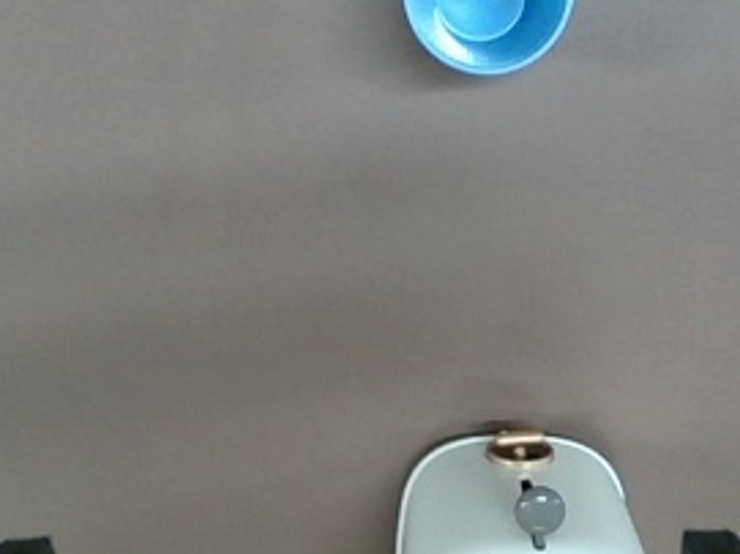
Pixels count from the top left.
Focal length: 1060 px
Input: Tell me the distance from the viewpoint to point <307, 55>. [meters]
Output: Approximately 0.618 meters.
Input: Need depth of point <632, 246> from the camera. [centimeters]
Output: Approximately 62.9 centimeters.
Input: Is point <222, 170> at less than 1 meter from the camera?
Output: Yes.
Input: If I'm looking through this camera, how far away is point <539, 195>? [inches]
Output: Approximately 24.7 inches.
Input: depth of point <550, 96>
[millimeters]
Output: Approximately 612 millimeters.
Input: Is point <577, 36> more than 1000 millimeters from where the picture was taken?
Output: No.
